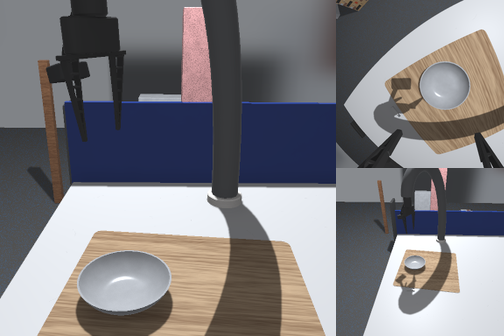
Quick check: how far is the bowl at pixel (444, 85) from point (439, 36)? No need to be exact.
161 mm
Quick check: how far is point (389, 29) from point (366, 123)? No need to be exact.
1149 mm
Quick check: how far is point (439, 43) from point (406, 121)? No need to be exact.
323 mm
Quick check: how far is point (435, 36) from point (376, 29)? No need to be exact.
1300 mm
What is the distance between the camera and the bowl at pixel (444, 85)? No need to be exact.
343 mm
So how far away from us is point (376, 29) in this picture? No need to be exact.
1272 mm
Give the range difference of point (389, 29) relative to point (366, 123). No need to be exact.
718 mm
